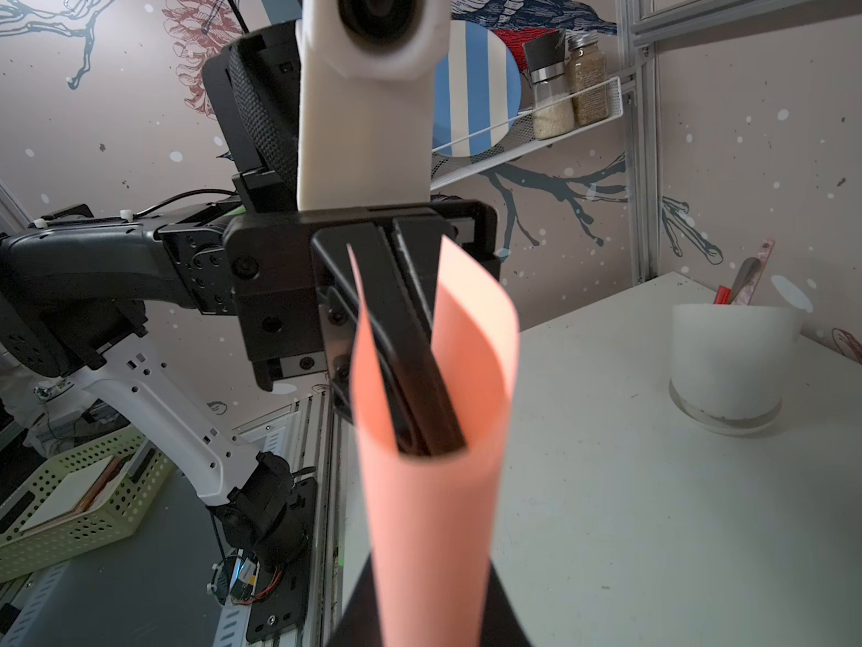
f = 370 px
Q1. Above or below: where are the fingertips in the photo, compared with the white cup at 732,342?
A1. below

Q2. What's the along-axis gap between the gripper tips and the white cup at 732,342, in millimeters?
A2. ~275 millimeters

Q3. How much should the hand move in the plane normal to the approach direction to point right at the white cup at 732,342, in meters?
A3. 0.321 meters right / 0.112 meters down

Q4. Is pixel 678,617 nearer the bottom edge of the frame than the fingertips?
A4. yes

